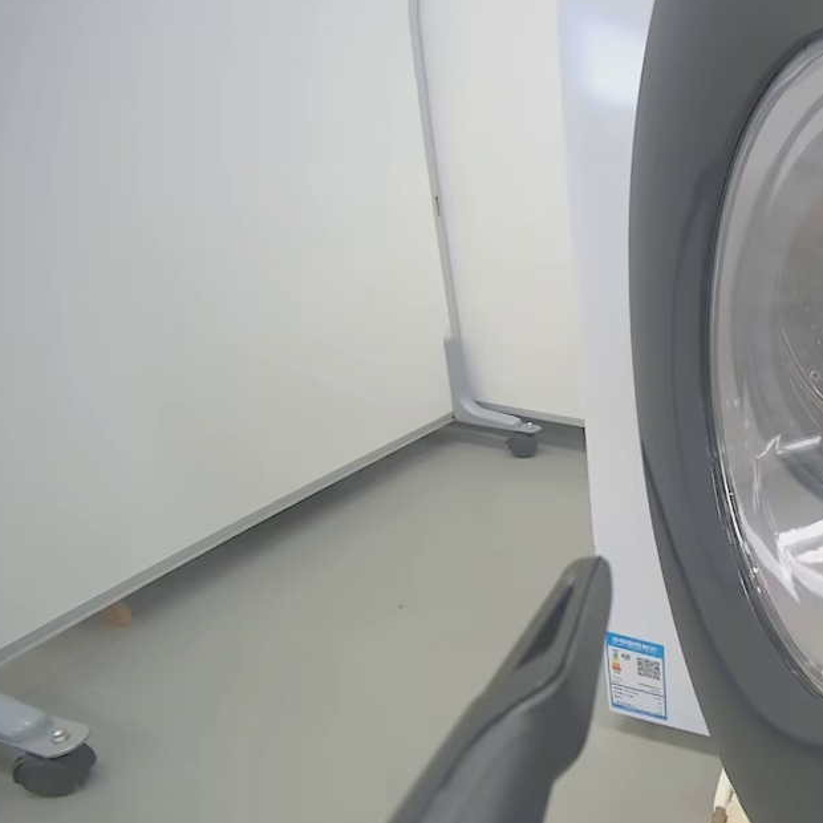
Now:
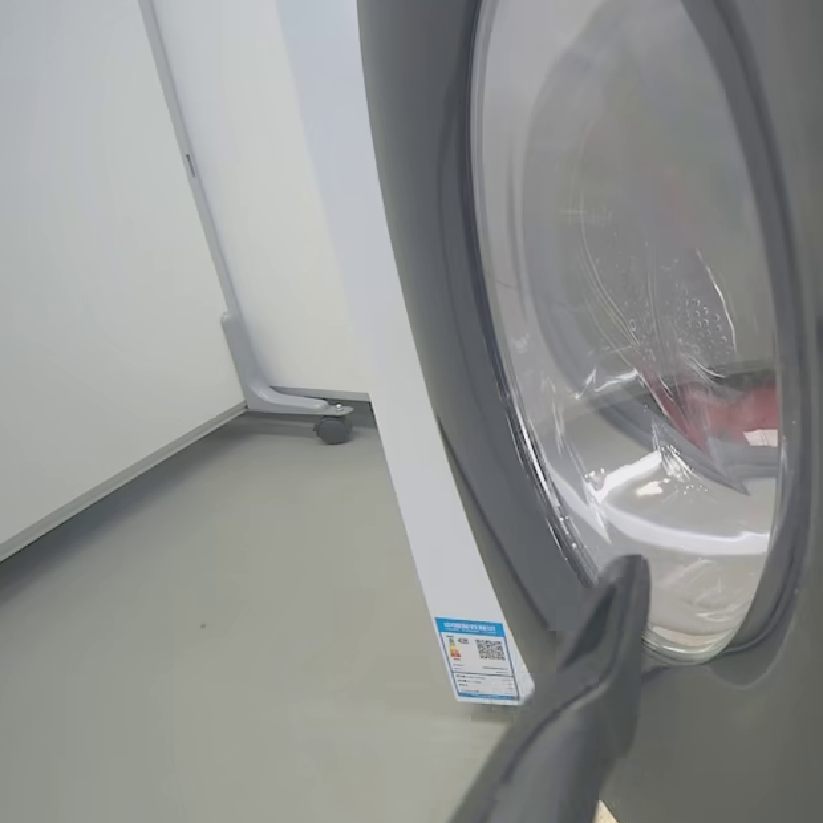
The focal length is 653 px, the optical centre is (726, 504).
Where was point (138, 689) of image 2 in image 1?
[348, 654]
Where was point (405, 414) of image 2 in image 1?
[610, 448]
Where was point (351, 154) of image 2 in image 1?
[604, 227]
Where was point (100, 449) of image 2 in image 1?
[338, 442]
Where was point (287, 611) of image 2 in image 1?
[471, 603]
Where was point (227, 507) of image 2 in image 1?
[429, 503]
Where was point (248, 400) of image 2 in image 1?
[456, 411]
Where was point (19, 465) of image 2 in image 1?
[277, 449]
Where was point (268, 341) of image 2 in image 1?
[478, 361]
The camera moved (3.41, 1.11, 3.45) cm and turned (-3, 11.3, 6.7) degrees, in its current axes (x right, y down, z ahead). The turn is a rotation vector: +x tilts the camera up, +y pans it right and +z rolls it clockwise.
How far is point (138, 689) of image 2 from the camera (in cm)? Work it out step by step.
Same point in image 1: (348, 654)
Lens distortion: too large to triangulate
Depth by eye ≈ 68.9 cm
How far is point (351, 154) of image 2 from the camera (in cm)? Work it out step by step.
Same point in image 1: (604, 227)
Lens distortion: too large to triangulate
Depth by eye ≈ 41.4 cm
